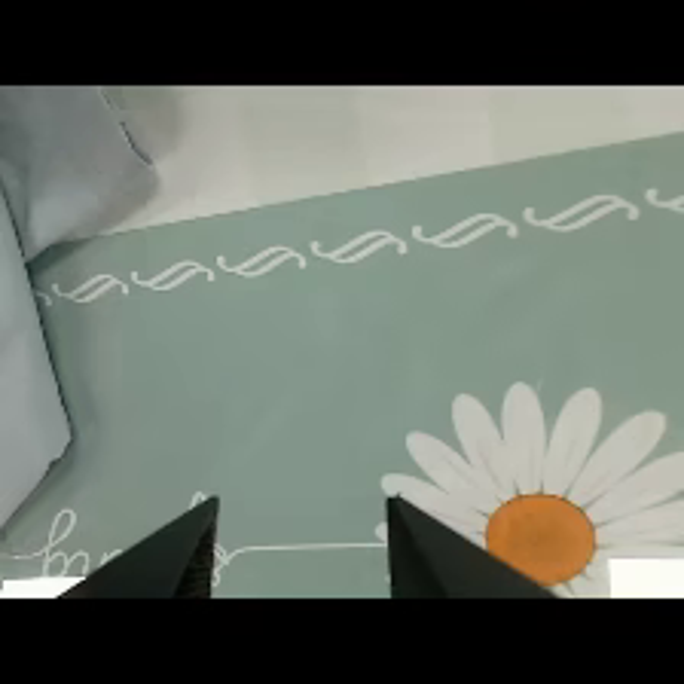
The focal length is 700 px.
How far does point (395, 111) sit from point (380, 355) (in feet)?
0.269

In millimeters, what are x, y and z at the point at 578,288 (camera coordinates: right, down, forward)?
(92, -30, 229)

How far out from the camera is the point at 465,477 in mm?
257

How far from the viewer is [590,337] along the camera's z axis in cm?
23.3

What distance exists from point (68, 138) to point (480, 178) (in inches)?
5.75

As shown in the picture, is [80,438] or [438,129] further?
[80,438]

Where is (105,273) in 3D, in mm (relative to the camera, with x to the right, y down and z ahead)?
(-73, -41, 268)

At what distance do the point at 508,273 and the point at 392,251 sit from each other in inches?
1.54

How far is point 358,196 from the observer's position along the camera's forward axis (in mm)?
236

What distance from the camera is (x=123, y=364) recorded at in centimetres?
27.9

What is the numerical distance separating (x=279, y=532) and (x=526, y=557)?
96 millimetres

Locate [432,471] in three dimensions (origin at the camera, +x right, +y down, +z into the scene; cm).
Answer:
(5.0, 3.4, 26.0)

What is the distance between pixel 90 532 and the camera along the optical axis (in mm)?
310

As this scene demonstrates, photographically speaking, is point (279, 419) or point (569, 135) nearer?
point (569, 135)

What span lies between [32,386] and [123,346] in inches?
1.90

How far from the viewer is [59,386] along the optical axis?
0.955 ft

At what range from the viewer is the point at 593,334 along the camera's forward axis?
23.2cm

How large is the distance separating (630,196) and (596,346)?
0.158 feet

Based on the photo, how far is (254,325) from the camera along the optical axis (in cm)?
26.0

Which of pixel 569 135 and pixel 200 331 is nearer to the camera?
pixel 569 135

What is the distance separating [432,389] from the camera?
0.823 feet
